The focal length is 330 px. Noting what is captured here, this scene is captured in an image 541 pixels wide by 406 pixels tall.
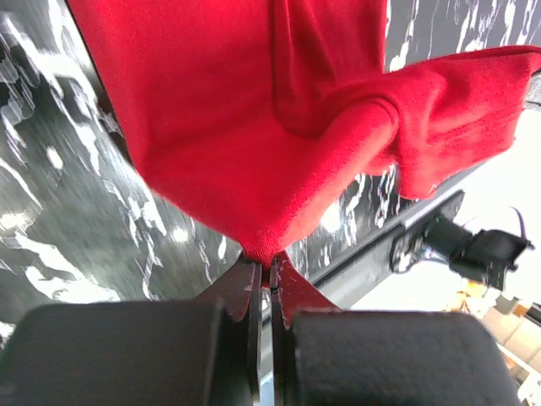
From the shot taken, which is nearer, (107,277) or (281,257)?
(281,257)

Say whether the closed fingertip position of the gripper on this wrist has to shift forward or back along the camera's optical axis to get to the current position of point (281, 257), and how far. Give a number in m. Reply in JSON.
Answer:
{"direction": "back", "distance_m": 0.028}

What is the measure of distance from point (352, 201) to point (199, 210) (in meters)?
0.260

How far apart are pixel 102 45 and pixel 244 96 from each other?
0.309 ft

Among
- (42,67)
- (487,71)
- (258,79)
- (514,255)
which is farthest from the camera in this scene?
(514,255)

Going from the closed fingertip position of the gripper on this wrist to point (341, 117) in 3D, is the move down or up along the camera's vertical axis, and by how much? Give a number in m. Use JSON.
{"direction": "up", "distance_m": 0.068}

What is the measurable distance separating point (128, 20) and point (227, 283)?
149mm

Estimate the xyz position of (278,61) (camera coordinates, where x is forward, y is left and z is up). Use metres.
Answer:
(0.231, -0.005, 0.102)

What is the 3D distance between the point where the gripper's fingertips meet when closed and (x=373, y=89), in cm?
11.0

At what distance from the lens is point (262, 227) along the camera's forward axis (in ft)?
0.401

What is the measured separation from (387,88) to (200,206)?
0.395 ft

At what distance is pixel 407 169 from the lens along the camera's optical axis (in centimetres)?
19.6

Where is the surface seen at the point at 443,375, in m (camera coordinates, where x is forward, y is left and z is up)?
(0.030, -0.016, -0.016)

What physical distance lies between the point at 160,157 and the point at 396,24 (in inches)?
9.49

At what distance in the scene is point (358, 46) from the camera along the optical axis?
0.263m

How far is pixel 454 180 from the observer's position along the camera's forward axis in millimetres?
562

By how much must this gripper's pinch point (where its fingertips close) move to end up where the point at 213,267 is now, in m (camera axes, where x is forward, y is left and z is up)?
(0.155, 0.052, -0.038)

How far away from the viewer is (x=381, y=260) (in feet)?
1.742

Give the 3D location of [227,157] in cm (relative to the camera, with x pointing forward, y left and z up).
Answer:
(21.5, 2.9, 3.1)

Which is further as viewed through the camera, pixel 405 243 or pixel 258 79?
pixel 405 243

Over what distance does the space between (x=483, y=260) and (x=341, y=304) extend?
0.512 metres

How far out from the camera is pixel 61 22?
6.13 inches

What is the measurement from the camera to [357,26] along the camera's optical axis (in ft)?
0.838

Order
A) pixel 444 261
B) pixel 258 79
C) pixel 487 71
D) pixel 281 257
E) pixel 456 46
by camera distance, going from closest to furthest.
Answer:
pixel 281 257
pixel 487 71
pixel 258 79
pixel 456 46
pixel 444 261

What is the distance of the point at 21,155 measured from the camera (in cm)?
17.2

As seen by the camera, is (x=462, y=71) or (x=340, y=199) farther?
(x=340, y=199)

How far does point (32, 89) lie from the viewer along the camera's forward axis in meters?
0.162
